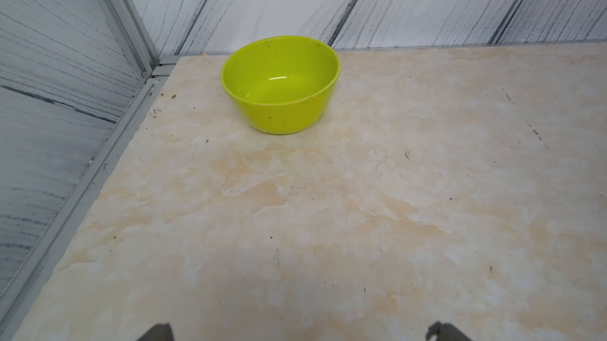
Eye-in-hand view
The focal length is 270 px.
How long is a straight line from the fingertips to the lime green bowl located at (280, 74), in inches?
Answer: I'd put it at 10.8in.
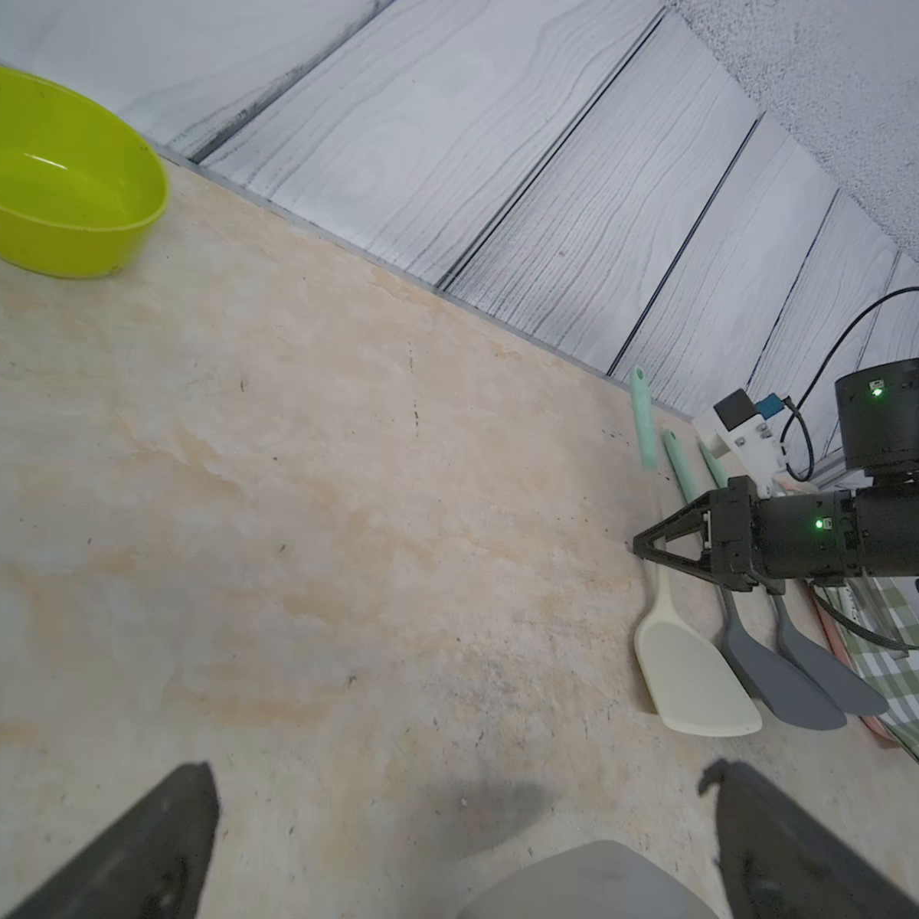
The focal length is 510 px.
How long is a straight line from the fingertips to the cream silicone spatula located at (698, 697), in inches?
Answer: I'd put it at 13.5in.
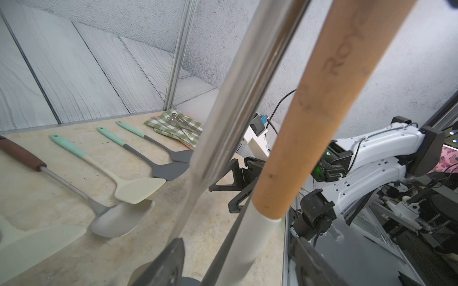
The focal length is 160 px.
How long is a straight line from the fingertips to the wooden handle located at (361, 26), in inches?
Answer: I'd put it at 4.1in.
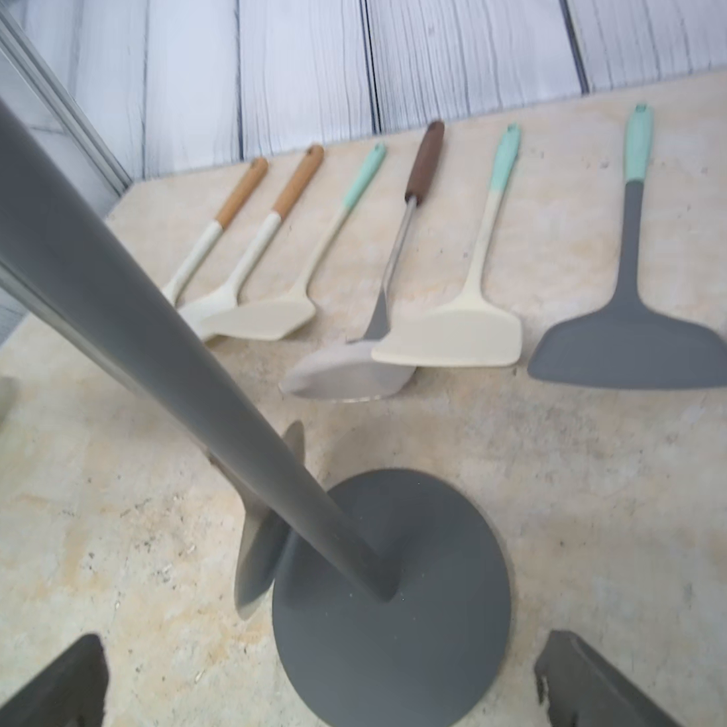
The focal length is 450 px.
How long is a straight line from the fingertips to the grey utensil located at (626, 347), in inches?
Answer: I'd put it at 9.4in.
